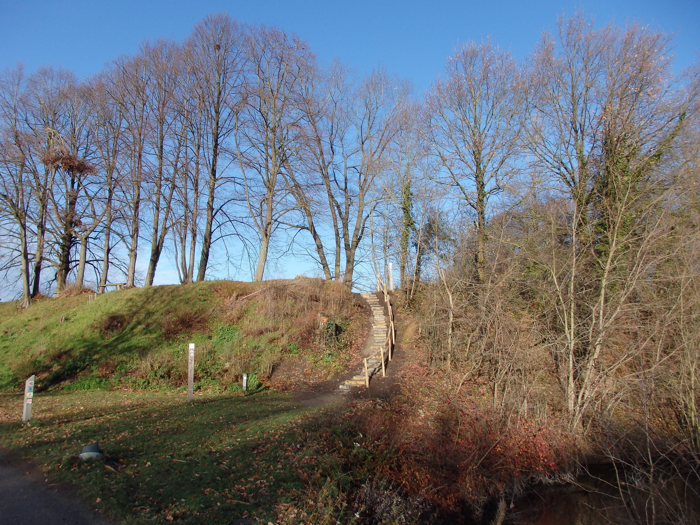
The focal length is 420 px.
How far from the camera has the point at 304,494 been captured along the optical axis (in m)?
7.16

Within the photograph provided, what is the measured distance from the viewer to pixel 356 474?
8664 millimetres

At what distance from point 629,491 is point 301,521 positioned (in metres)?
7.35

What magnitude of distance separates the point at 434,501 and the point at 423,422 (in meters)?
2.97

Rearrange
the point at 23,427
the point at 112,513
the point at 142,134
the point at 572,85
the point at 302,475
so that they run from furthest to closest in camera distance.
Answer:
the point at 142,134 → the point at 572,85 → the point at 23,427 → the point at 302,475 → the point at 112,513

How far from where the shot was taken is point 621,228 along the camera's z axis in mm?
12611

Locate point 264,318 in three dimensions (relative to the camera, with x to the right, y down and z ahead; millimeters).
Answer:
(-4196, 2775, 20807)

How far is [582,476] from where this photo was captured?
10.8 metres

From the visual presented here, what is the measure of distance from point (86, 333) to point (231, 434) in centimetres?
1373

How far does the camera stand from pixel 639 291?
11.6m

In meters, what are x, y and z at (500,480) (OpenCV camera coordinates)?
(3.62, 5.24, 10.19)

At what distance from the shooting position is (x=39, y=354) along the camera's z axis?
1797 centimetres

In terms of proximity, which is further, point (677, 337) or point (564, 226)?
point (564, 226)

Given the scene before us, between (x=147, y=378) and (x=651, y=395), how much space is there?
1625 centimetres

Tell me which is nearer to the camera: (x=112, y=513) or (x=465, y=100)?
(x=112, y=513)

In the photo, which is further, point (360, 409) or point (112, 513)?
point (360, 409)

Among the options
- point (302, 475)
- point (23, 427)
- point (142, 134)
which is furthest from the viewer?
point (142, 134)

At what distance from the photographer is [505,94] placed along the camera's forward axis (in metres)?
19.9

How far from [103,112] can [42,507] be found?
25887mm

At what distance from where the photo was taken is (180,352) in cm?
1802

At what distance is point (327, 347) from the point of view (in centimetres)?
1861

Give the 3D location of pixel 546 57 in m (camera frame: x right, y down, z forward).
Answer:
(8.34, -8.69, 17.93)

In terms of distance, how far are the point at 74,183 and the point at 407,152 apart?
2095cm
